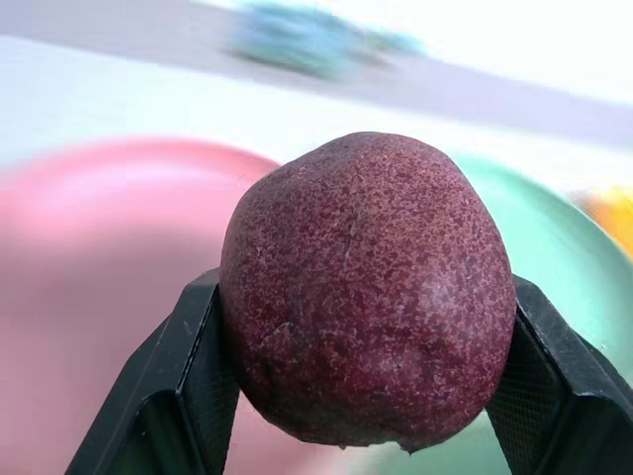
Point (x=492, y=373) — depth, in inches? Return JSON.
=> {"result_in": 2.5}
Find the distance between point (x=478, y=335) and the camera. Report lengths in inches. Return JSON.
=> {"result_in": 2.4}
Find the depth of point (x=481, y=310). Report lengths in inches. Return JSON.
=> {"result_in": 2.5}
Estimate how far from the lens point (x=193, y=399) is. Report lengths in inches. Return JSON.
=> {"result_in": 2.4}
